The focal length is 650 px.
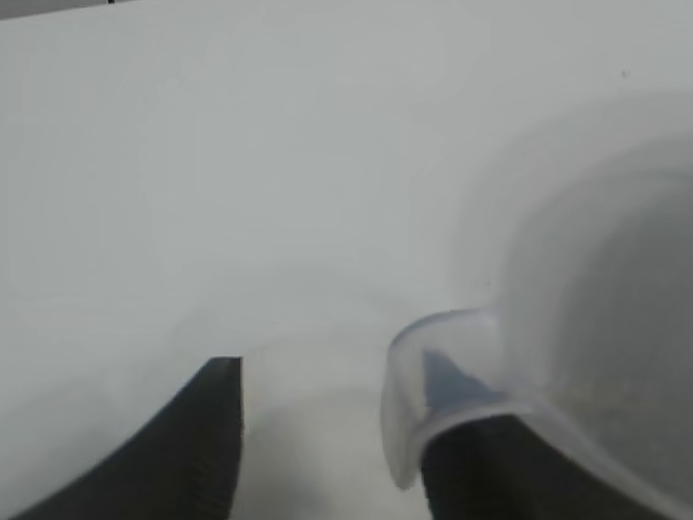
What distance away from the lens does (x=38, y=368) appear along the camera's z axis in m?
0.194

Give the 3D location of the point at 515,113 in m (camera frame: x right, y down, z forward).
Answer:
(0.069, -0.060, 0.269)

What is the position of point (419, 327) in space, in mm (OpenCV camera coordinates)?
(22, 21, 201)

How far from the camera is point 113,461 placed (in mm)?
84

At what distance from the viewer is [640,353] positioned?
193mm

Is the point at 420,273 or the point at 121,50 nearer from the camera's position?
the point at 420,273

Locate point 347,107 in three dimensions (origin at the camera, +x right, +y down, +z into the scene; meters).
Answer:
(0.001, -0.065, 0.275)

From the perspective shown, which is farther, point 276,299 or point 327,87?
point 327,87

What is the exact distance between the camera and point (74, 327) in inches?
7.99

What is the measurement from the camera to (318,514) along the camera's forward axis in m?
0.164

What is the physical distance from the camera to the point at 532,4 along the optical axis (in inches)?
12.91

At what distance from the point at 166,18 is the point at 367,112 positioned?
0.131 metres

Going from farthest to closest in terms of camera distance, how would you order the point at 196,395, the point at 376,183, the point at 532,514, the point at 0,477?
the point at 376,183 → the point at 0,477 → the point at 196,395 → the point at 532,514

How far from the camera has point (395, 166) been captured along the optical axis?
0.818ft

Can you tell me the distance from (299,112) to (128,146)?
7.1 cm

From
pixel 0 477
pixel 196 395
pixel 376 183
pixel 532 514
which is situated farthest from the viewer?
pixel 376 183

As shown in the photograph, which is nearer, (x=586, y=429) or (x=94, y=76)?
(x=586, y=429)

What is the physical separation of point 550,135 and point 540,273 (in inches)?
2.86

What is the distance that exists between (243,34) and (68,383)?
0.196 meters

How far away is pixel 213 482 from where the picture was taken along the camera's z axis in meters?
0.099

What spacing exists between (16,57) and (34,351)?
0.582 feet

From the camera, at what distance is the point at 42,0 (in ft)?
1.280

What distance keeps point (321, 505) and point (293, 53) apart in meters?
0.212
